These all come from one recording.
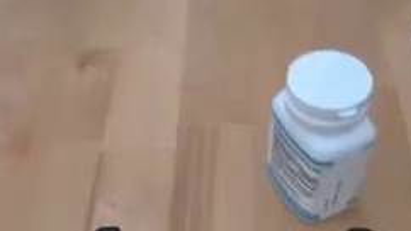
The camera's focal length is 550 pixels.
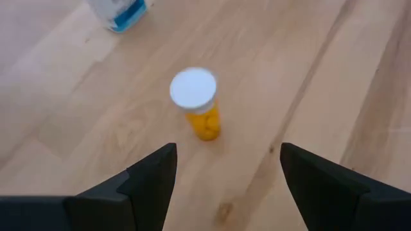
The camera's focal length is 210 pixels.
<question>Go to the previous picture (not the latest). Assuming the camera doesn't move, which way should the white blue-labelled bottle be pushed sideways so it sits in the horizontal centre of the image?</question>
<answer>left</answer>
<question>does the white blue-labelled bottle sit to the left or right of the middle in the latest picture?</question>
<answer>left</answer>
